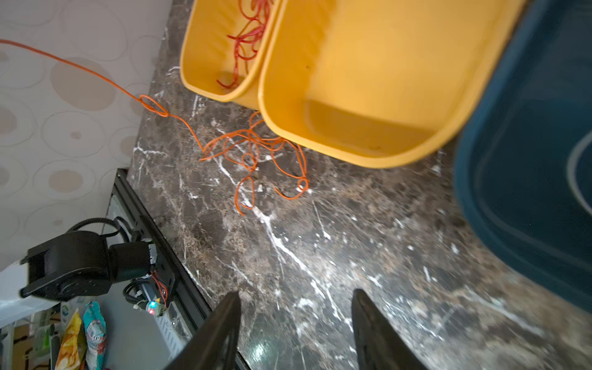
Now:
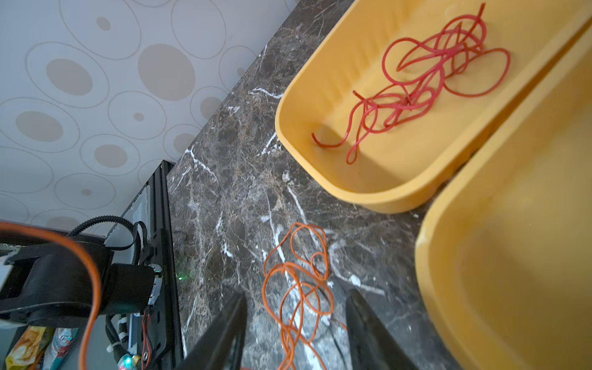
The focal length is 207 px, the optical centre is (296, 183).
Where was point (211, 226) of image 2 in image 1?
[176, 188]
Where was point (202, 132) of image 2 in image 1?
[141, 127]
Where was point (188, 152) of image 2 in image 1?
[136, 149]
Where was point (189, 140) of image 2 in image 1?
[133, 141]
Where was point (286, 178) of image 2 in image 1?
[214, 123]
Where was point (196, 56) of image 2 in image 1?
[105, 60]
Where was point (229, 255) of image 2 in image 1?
[196, 197]
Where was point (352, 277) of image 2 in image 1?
[266, 156]
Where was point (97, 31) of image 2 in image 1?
out of view
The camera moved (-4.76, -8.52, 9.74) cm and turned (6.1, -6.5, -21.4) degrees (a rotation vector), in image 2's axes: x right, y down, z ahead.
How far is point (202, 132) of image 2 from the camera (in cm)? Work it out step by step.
Same point in image 1: (141, 127)
Lens distortion: small
Corrected for the turn = (141, 127) rotated by (-6.1, 6.5, 21.4) degrees = (202, 109)
Parallax in y = 109 - 132 = -23 px
Pixels from centre = 109 - 183 = -74 px
Depth = (focal length * move down - pixels from centre * move ahead) / parallax = (207 * (-8.52) - (-74) * 9.74) / (-23) = (-1763.64 - (-720.76)) / (-23) = -1042.88 / (-23) = 45.3 cm
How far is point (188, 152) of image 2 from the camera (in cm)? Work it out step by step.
Same point in image 1: (136, 149)
Lens distortion: small
Corrected for the turn = (136, 149) rotated by (-6.1, 6.5, 21.4) degrees = (190, 126)
Parallax in y = 126 - 152 = -26 px
Pixels from centre = 126 - 183 = -57 px
Depth = (focal length * move down - pixels from centre * move ahead) / parallax = (207 * (-8.52) - (-57) * 9.74) / (-26) = (-1763.64 - (-555.18)) / (-26) = -1208.46 / (-26) = 46.5 cm
